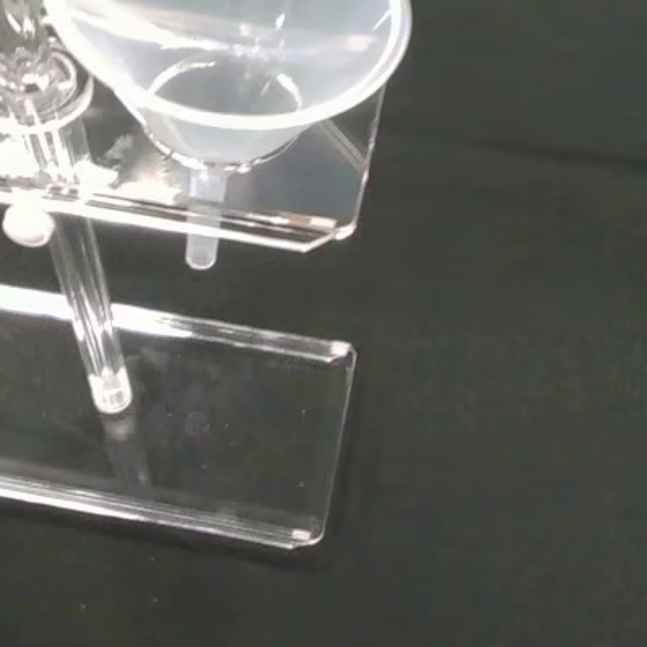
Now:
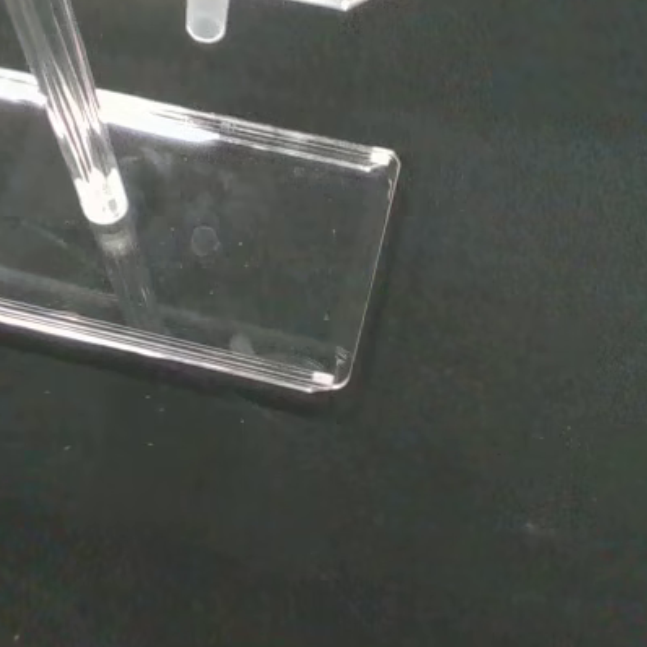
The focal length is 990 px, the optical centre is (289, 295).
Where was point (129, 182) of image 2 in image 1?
[132, 377]
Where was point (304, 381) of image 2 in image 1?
[285, 538]
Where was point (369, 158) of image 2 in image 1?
[330, 350]
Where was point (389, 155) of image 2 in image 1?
[346, 347]
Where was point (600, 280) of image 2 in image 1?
[526, 444]
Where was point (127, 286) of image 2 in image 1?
[128, 465]
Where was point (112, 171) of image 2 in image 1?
[121, 369]
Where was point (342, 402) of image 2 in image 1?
[318, 555]
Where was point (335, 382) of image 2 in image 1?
[311, 538]
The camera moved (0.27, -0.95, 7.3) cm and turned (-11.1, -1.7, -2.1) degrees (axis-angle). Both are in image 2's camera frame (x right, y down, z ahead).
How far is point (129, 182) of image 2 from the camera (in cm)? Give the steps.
Same point in image 1: (132, 377)
Lens distortion: small
With the camera's turn undone = (132, 377) rotated by (11.1, 1.7, 2.1) degrees = (162, 179)
Disparity in x = 162 - 129 = 33 px
Pixels from centre = 162 - 289 = -127 px
Depth = (focal length × move right - pixels from centre × move ahead) / disparity = (990 × 0.27 - (-127) × 7.3) / 33 = (267.3 - (-927.1)) / 33 = 1194.4 / 33 = 36.2 cm
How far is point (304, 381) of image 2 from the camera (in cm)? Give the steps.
Same point in image 1: (285, 538)
Lens distortion: small
With the camera's turn undone = (285, 538) rotated by (11.1, 1.7, 2.1) degrees = (309, 342)
Disparity in y = 342 - 381 = -39 px
Pixels from centre = 342 - 295 = 47 px
Depth = (focal length × move down - pixels from centre × move ahead) / disparity = (990 × (-0.95) - 47 × 7.3) / (-39) = (-940.5 - 343.1) / (-39) = -1283.6 / (-39) = 32.9 cm
